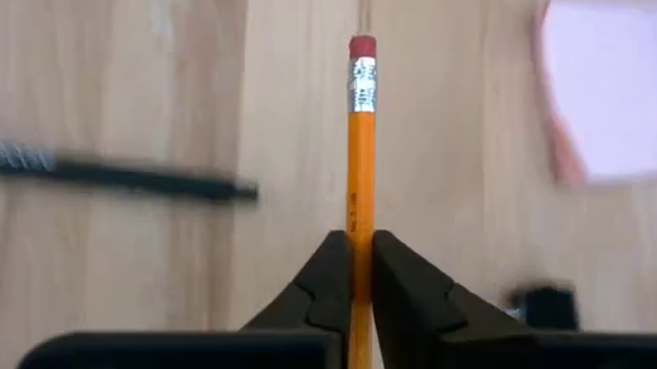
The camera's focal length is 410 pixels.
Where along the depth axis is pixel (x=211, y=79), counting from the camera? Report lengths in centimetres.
13.9
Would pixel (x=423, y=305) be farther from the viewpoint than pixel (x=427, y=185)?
no
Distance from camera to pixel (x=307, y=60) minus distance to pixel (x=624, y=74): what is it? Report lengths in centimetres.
-2.3
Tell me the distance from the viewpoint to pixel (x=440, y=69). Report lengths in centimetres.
15.6
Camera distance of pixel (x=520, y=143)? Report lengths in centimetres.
16.0
